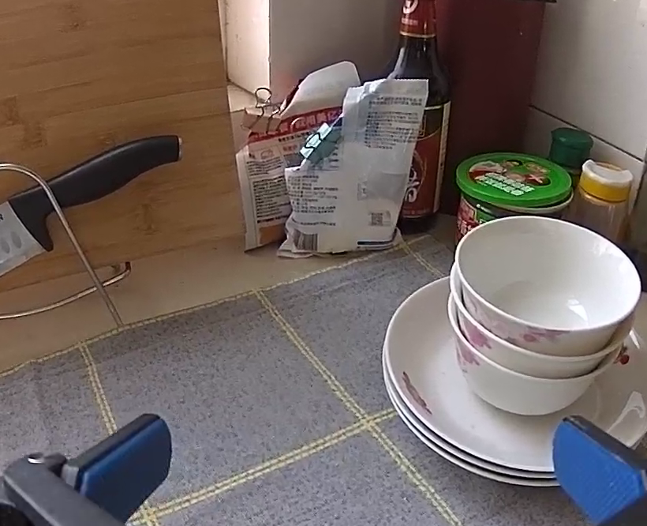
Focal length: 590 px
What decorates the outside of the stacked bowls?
The bowls have pink floral markings on their white outsides.
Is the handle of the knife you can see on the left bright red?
No, the knife's handle is black.
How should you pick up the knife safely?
I should grip it firmly by the handle and keep the blade pointed away from people.
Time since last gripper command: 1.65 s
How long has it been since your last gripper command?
It has been 1.65 s since my last gripper command.
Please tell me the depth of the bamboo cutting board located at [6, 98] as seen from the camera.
around 0.366 m
